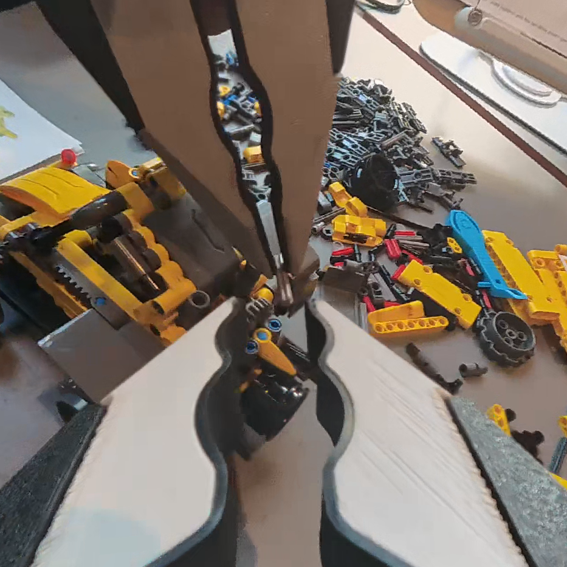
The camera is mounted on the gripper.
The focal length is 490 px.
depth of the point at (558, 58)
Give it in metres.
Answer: 0.451 metres
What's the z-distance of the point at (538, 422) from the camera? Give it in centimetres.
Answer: 29.1 centimetres
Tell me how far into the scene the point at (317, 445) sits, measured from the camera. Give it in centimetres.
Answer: 24.0 centimetres
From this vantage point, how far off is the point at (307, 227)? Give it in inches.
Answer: 6.7 inches
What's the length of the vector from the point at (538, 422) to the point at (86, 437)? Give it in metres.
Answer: 0.289 metres
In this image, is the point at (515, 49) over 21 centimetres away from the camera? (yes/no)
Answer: yes
